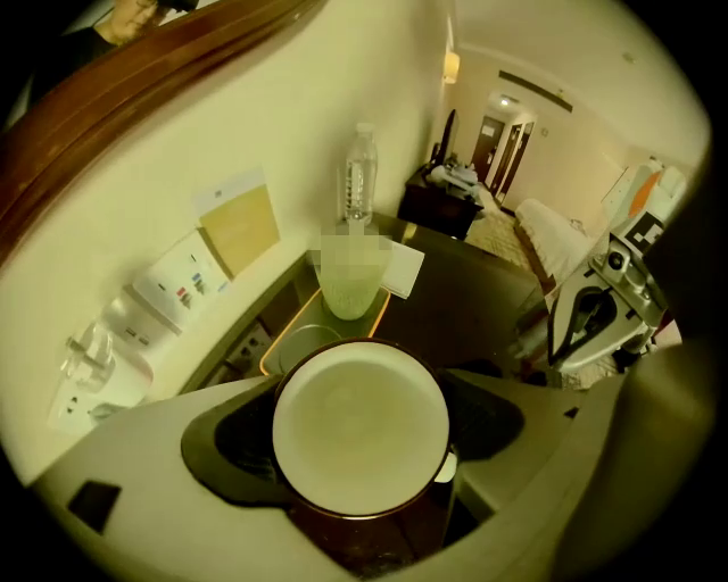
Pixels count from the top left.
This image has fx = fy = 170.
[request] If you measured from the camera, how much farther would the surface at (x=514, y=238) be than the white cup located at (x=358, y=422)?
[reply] 85.4 in
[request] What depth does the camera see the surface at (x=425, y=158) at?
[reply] 56.9 in
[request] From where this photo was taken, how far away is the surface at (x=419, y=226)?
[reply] 17.1 in
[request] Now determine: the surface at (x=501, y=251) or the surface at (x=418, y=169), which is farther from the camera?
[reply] the surface at (x=501, y=251)
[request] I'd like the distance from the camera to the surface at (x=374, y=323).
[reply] 8.9 in
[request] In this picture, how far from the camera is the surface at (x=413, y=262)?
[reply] 12.6 in
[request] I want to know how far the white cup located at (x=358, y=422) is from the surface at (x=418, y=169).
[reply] 64.3 in
